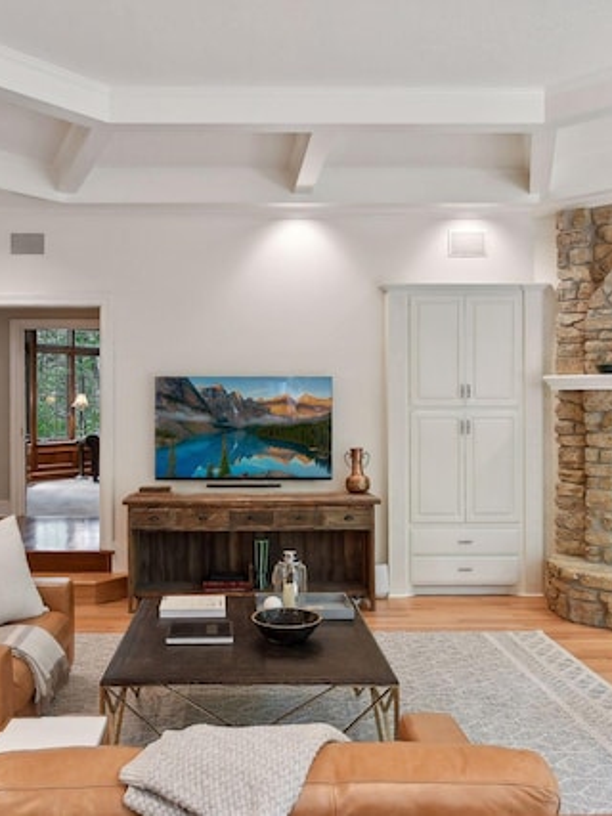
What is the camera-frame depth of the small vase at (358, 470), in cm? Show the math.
Edge pixels: (357, 446), (357, 494)
True size across the view ≈ 35.0 cm
Apparent size = 494 − 446 = 48 px
Focal length ≈ 740 px
Distance from the camera = focal length × true size ÷ apparent size = 740 × 35.0 ÷ 48 = 539.6 cm
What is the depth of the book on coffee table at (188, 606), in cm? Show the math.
Edge pixels: (158, 607), (226, 605)
True size across the view ≈ 32.4 cm
Apparent size = √((226 − 158)² + (607 − 605)²) = 68 px
Distance from the camera = focal length × true size ÷ apparent size = 740 × 32.4 ÷ 68 = 352.6 cm
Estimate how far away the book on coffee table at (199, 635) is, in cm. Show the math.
Edge pixels: (165, 634), (233, 633)
True size across the view ≈ 28.4 cm
Apparent size = √((233 − 165)² + (634 − 633)²) = 68 px
Distance from the camera = focal length × true size ÷ apparent size = 740 × 28.4 ÷ 68 = 309.1 cm
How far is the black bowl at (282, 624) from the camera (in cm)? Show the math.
Edge pixels: (251, 620), (320, 624)
True size across the view ≈ 28.1 cm
Apparent size = √((320 − 251)² + (624 − 620)²) = 69 px
Distance from the camera = focal length × true size ÷ apparent size = 740 × 28.1 ÷ 69 = 301.4 cm
